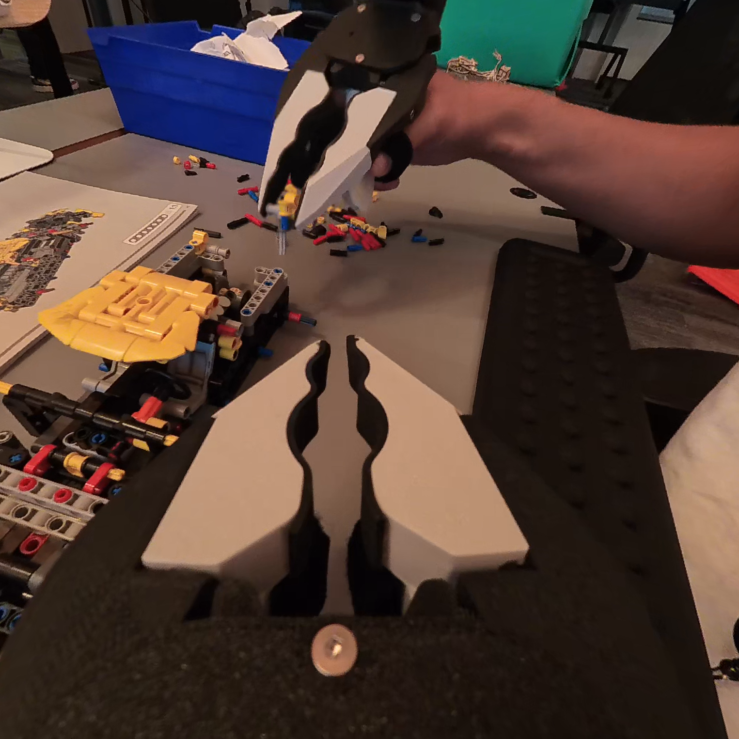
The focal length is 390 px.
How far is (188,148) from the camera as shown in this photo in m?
0.497

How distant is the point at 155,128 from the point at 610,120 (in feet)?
1.663

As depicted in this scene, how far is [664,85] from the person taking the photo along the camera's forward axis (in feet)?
3.372

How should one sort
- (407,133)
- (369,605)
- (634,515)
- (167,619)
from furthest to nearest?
(407,133), (634,515), (369,605), (167,619)

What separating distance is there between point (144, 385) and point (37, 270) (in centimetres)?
18.3

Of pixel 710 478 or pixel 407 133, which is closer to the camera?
pixel 710 478

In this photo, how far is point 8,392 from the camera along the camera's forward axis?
0.160m

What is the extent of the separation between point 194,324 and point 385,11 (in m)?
0.246

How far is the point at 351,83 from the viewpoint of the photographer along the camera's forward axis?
0.270 meters

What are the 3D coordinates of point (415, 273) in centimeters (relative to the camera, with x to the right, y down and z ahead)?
(4.0, -8.5, 35.8)

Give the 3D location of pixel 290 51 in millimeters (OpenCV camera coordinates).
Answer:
(-115, -453, 566)

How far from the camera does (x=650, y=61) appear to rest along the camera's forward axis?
1.108 m

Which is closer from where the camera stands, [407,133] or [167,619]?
[167,619]

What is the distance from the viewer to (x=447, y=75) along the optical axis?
300 mm

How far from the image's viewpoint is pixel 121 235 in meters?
0.329

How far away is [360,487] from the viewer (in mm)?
199

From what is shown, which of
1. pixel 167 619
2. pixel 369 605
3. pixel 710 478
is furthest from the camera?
pixel 710 478

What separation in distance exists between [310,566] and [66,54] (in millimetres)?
4991

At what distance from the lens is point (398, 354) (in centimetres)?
27.7

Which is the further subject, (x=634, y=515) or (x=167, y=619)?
(x=634, y=515)

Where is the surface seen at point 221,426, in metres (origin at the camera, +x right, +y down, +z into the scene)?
(-0.035, 0.014, 0.089)

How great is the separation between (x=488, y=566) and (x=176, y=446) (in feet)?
0.218

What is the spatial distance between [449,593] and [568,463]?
0.565ft
